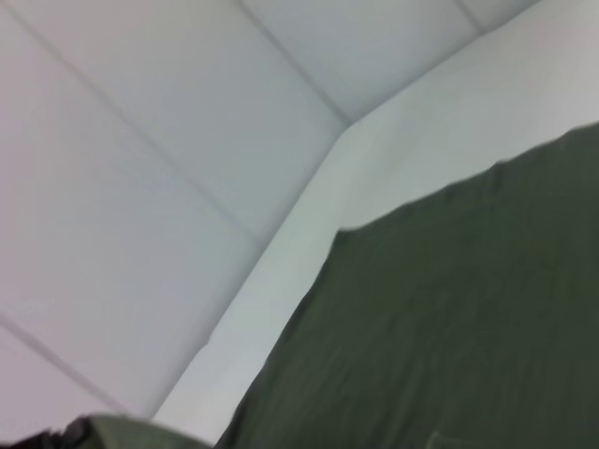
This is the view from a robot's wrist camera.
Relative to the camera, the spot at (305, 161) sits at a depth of 1245 millimetres.
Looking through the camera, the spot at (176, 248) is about 1021 millimetres away.
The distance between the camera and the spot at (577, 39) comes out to 682 millimetres.
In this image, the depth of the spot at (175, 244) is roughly 1021 millimetres.
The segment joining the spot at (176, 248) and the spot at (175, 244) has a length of 7 millimetres.
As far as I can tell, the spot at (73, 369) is 872 millimetres from the camera.
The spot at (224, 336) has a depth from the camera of 920 millimetres.
